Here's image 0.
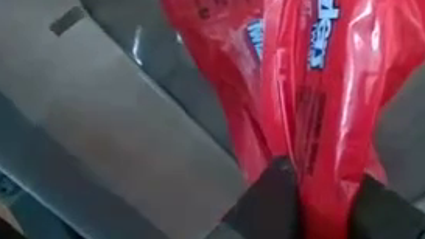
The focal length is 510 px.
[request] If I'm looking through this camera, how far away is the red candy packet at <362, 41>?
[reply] 7.3 cm
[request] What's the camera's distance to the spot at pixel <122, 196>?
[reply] 25.2 cm
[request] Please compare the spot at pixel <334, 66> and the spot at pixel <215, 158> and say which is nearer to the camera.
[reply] The spot at pixel <334, 66>
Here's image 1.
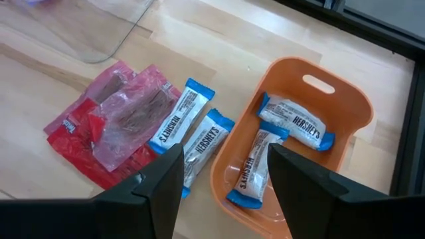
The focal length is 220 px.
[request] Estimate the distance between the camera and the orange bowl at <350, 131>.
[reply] 20.8 cm
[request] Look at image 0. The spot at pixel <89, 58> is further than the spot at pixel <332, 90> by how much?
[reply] 13.9 cm
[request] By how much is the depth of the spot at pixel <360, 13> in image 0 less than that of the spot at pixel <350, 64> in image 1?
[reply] 20.4 cm
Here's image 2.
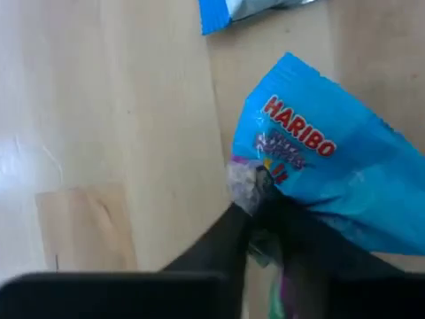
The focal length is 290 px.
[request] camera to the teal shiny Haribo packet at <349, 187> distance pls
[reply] 8.0 cm
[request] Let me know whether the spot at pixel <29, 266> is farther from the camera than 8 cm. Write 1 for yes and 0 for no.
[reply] 1
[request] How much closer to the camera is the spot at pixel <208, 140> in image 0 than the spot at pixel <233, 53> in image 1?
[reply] 4.3 cm
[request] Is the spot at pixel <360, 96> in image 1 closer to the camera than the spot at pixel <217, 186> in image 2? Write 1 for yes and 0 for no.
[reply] 0
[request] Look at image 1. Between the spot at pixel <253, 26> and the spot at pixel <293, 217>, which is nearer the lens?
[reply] The spot at pixel <293, 217>
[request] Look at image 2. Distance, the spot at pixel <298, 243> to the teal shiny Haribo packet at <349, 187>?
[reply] 2.3 cm
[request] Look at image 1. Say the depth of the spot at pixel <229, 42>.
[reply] 27.7 cm
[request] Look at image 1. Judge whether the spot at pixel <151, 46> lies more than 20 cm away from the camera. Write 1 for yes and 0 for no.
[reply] 1
